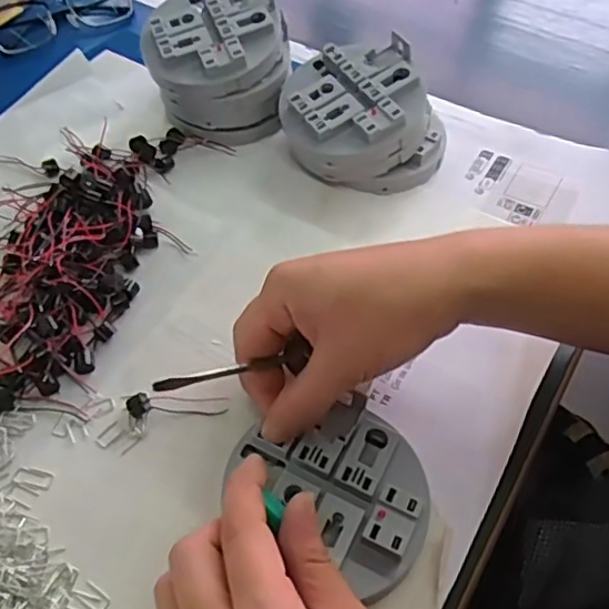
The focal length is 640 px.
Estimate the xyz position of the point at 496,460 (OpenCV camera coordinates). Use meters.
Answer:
(0.104, 0.085, 0.354)

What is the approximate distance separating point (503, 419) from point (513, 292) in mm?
95

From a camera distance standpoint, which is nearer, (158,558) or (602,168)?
(158,558)

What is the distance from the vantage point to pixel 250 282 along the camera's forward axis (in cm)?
41.9

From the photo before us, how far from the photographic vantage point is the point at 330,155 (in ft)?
1.446

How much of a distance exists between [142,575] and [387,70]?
14.09 inches

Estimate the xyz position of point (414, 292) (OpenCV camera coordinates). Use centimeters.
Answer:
(4.9, -0.6, 29.1)

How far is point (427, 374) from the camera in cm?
38.0

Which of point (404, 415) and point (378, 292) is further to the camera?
point (404, 415)

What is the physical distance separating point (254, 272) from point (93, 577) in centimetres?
20.3

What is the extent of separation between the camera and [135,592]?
12.19 inches

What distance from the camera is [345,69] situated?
0.462 meters

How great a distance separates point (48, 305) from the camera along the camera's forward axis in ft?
1.253

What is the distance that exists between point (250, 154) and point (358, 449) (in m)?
0.257

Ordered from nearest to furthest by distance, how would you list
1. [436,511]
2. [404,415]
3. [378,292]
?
1. [378,292]
2. [436,511]
3. [404,415]

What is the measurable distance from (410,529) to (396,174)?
252 mm

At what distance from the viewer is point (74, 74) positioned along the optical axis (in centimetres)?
52.9

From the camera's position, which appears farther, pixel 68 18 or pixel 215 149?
pixel 68 18

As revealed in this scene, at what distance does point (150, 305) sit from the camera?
1.325 ft

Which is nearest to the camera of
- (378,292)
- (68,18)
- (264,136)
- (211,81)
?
(378,292)

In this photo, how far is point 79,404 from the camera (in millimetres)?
364

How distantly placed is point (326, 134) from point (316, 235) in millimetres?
69

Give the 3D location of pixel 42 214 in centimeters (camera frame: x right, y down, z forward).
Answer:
(-17.2, -5.9, 41.6)
